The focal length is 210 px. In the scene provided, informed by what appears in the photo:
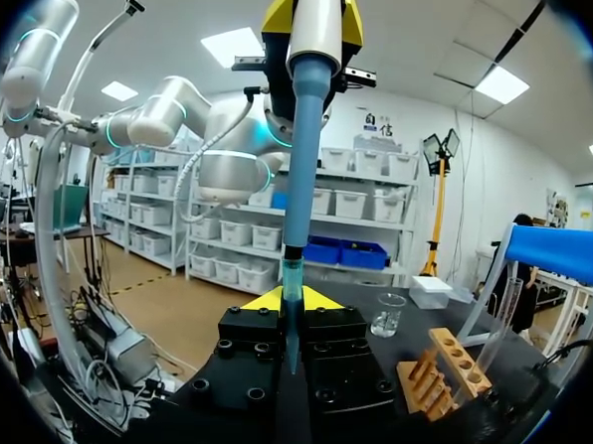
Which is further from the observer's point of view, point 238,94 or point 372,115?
point 238,94

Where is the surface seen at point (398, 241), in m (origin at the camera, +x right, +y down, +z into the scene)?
(1.159, 0.235, 2.188)

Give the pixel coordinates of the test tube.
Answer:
[498, 323]

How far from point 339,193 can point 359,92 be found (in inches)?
59.05

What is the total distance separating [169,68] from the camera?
6.066 feet

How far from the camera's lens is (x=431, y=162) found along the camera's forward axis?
1.811 meters

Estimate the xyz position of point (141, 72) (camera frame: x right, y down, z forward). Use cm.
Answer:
(-220.0, -209.7, 176.5)

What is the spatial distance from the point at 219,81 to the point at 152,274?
2743 millimetres

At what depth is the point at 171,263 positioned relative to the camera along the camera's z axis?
2269mm

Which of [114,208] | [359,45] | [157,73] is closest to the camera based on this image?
[359,45]

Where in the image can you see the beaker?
(389,317)

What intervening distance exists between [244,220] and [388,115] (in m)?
2.218

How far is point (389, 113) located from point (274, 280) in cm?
242.4

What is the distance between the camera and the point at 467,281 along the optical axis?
1.994 meters

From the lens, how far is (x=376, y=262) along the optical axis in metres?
1.736

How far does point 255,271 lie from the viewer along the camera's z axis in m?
1.997

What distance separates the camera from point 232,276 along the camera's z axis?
2047 mm

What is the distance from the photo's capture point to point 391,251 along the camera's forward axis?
7.361ft

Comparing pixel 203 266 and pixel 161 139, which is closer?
pixel 161 139
